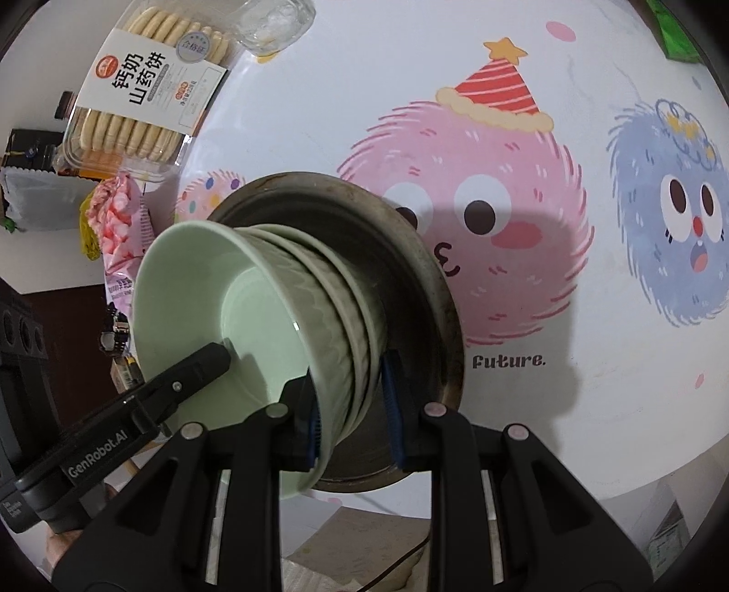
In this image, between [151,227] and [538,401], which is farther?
[151,227]

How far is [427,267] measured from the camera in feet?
0.337

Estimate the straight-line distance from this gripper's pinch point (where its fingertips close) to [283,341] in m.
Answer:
0.038

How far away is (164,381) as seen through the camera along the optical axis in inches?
4.23

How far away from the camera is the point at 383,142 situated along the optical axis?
15.8 centimetres

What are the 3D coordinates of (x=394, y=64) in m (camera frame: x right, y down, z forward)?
(0.029, -0.153, 0.147)

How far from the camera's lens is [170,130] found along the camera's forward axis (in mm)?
204

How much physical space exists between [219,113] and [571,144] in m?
0.295

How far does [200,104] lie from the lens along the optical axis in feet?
0.692

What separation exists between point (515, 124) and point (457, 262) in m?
0.093

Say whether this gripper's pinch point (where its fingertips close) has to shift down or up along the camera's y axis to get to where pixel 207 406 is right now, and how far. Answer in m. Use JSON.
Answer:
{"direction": "down", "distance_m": 0.030}

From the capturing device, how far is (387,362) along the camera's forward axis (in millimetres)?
107

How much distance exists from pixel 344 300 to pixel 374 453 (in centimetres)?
9.5

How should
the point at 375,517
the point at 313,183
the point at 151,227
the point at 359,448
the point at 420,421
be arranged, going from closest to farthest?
1. the point at 420,421
2. the point at 313,183
3. the point at 359,448
4. the point at 375,517
5. the point at 151,227

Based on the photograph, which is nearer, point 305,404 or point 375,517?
point 305,404

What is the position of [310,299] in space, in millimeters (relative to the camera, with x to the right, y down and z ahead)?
(-13, 4, 88)

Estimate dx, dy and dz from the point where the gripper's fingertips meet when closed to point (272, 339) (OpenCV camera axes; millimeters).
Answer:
(-42, -9, 10)

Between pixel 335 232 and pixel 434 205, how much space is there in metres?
0.062

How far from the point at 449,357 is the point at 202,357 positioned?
0.397 feet

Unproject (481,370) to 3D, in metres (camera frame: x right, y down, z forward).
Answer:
(0.076, 0.049, 0.147)

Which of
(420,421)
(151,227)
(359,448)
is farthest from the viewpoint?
(151,227)

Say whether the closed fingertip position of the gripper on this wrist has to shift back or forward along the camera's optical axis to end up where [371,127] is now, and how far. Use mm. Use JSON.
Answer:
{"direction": "forward", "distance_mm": 31}

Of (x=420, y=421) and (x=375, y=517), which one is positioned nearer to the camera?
(x=420, y=421)

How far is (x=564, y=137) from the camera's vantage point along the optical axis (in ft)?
0.367

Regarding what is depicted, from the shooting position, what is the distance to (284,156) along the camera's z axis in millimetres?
188

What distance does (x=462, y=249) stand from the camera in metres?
0.147

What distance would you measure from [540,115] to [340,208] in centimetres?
13.6
